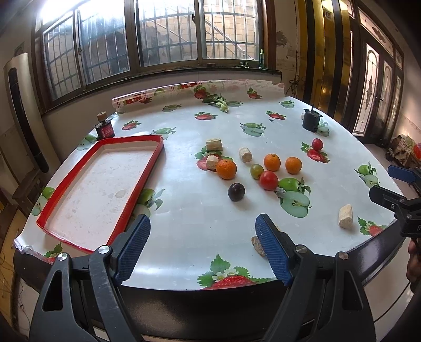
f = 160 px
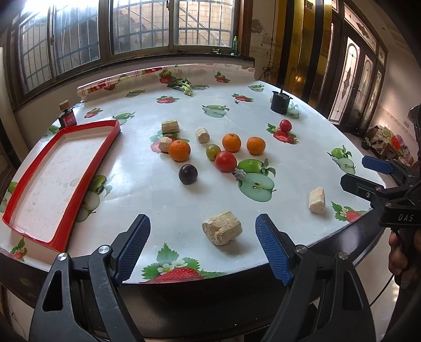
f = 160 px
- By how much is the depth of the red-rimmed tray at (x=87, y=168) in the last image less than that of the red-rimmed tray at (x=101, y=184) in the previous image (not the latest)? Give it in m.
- 0.088 m
